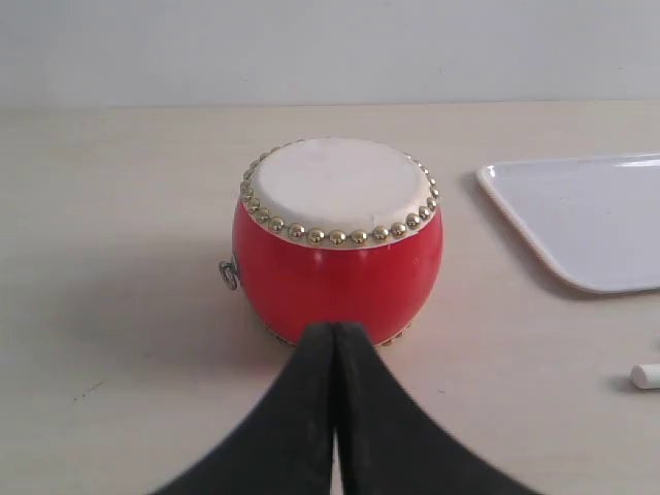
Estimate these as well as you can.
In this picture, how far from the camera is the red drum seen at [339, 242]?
Around 27.1 cm.

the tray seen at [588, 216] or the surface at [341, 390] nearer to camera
The surface at [341, 390].

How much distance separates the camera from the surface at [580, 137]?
It's roughly 60.1 cm from the lens.

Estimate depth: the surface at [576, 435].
It's 29.3 cm away.

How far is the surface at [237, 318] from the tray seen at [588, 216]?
Looks like 32.9 cm.

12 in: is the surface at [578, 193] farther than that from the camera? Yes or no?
yes

